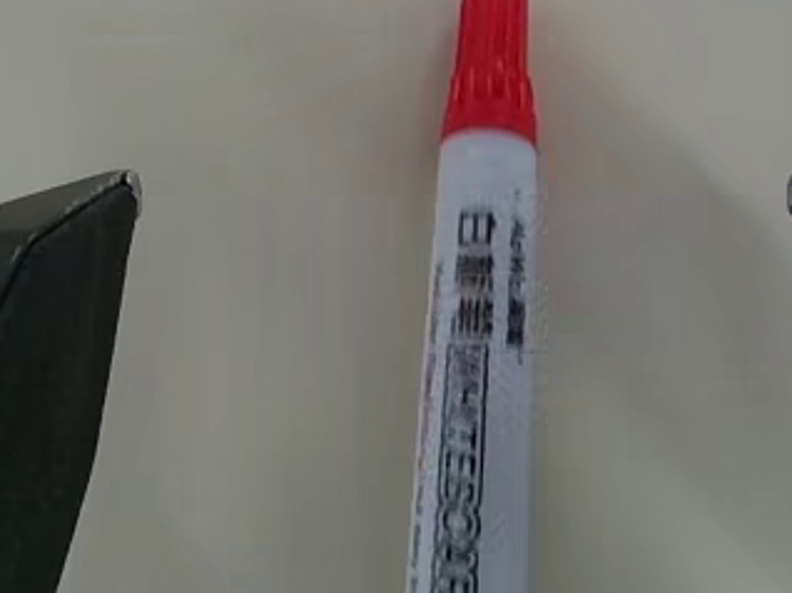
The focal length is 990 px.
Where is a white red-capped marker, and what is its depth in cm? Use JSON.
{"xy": [471, 382], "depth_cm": 12.2}
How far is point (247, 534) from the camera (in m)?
0.12
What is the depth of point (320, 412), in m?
0.13
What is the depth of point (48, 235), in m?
0.08
